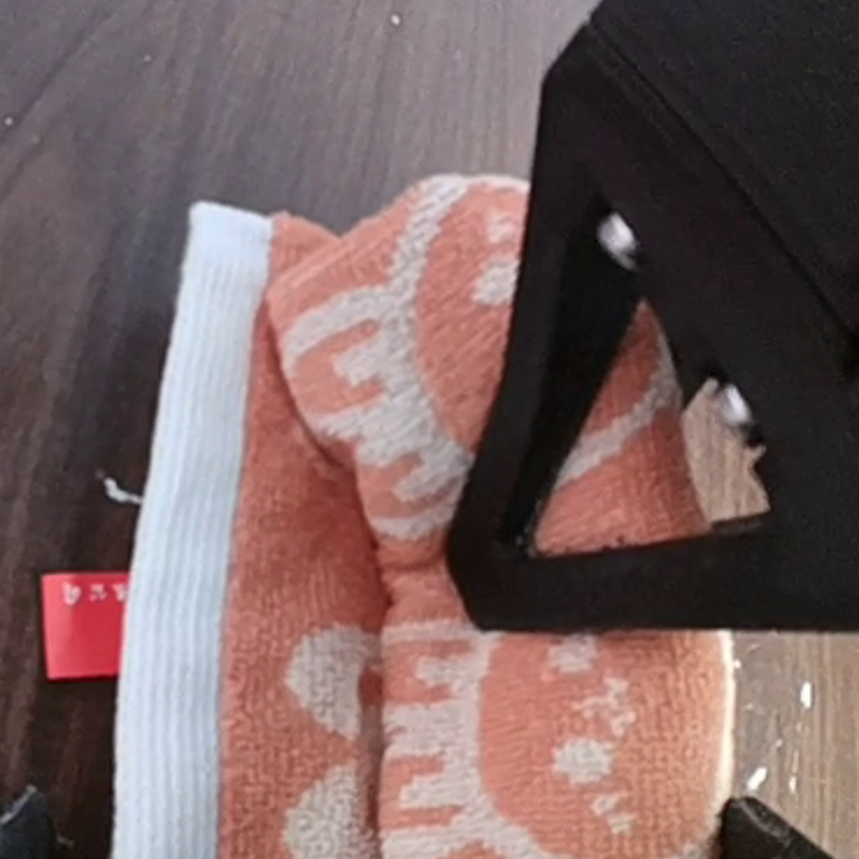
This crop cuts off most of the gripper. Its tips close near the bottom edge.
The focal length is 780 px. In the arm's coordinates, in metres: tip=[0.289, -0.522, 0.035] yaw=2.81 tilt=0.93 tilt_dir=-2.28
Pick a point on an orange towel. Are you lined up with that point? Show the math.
Orange towel: at (457, 804)
Where the gripper would land, going straight down: (380, 855)
Gap right in the picture: about 0.008 m
Gap up in the picture: about 0.008 m
Picture right, in the arm's axes = (cos(yaw), sin(yaw)) = (cos(2.81), sin(2.81)) = (-0.946, 0.326)
Picture up, in the arm's axes = (-sin(yaw), cos(yaw)) = (-0.326, -0.946)
Move = gap right * picture right + gap up * picture up = 0.008 * (-0.946, 0.326) + 0.008 * (-0.326, -0.946) = (-0.010, -0.005) m
New position = tip + move = (0.289, -0.522) + (-0.010, -0.005) = (0.279, -0.527) m
Distance to move = sqrt((-0.010)^2 + (-0.005)^2) = 0.011 m
Lined up (within 0.02 m)? 0.011 < 0.02, so yes
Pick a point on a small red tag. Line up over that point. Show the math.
Small red tag: at (80, 601)
Where the gripper would land, going straight down: (380, 855)
Gap right in the picture: about -0.038 m
Gap up in the picture: about 0.034 m
Picture right, in the arm's axes = (cos(yaw), sin(yaw)) = (cos(2.81), sin(2.81)) = (-0.946, 0.326)
Picture up, in the arm's axes = (-sin(yaw), cos(yaw)) = (-0.326, -0.946)
Move = gap right * picture right + gap up * picture up = -0.038 * (-0.946, 0.326) + 0.034 * (-0.326, -0.946) = (0.025, -0.045) m
New position = tip + move = (0.289, -0.522) + (0.025, -0.045) = (0.314, -0.567) m
Distance to move = sqrt(0.025^2 + (-0.045)^2) = 0.051 m
Lined up already (within 0.02 m)? 0.051 >= 0.02, so no
